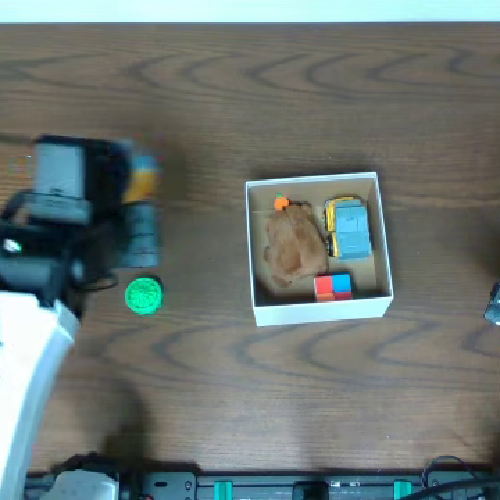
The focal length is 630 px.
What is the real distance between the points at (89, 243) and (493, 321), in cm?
45.3
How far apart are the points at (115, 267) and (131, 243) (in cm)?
3.1
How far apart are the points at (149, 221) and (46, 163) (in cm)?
14.5
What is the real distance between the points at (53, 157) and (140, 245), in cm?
15.5
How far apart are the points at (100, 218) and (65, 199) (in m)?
0.072
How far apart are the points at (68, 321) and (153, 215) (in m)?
0.188
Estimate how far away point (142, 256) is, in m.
0.645
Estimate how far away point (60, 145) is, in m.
0.510
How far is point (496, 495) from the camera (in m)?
0.712
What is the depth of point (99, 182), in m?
0.541
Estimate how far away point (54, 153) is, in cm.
51.1
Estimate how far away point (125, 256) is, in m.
0.641
